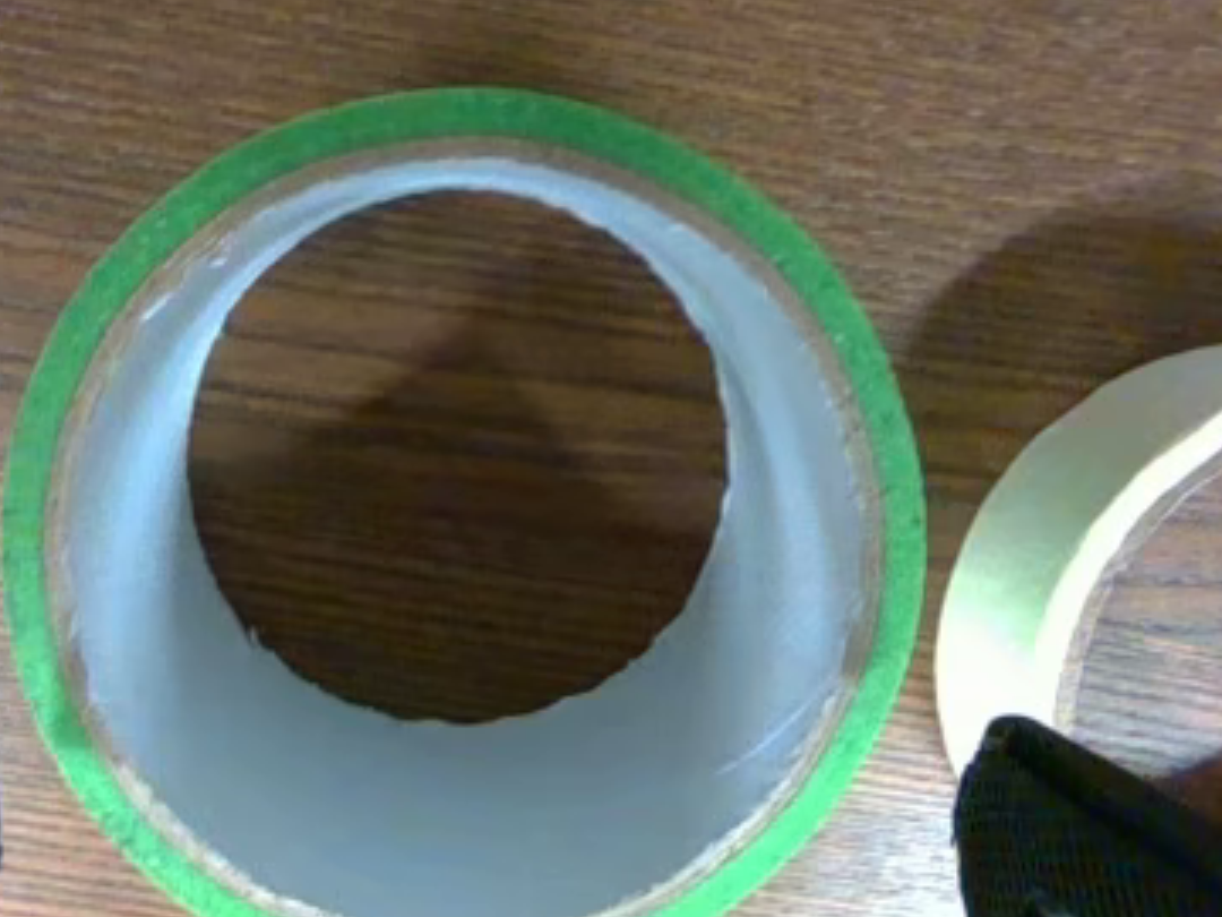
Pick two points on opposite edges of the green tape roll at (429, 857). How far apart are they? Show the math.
Actual size ~ 8.7 cm
Edges: (5, 540), (921, 540)
Size in pixels = 921 - 5 = 916 px
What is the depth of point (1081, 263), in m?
0.15
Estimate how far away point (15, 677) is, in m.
0.16
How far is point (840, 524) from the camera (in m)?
0.11
